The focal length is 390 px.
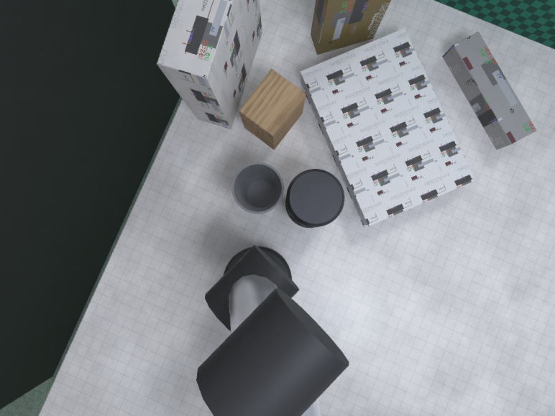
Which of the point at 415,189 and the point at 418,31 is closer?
the point at 415,189

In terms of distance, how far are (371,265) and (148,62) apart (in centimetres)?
81.5

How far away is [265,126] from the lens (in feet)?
1.70

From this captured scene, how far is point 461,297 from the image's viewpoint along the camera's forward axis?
23.09 inches

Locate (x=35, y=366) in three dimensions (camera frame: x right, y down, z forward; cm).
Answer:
(-70.4, 46.2, 114.0)

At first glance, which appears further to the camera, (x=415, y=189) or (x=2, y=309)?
(x=2, y=309)

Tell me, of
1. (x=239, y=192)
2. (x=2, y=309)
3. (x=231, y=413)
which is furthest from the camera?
(x=2, y=309)

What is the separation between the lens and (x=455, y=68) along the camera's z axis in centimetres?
59.4

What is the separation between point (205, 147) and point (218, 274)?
19.6 centimetres

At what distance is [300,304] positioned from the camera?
588 millimetres

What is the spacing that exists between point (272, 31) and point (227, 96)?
174mm

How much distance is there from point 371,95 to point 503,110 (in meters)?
0.19

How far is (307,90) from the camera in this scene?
588 mm

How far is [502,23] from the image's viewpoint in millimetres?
1058

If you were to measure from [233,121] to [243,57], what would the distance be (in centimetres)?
9.9

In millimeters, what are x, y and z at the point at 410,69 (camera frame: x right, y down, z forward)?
(196, -206, 574)

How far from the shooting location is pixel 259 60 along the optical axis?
612mm

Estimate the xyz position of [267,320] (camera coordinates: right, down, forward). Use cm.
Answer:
(-0.7, 7.7, 26.9)

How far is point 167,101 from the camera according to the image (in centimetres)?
126.1

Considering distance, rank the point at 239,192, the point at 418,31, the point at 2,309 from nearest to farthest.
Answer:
the point at 239,192
the point at 418,31
the point at 2,309

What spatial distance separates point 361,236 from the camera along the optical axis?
59.4cm

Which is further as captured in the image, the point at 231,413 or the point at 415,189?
the point at 415,189

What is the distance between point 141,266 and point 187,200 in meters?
0.12
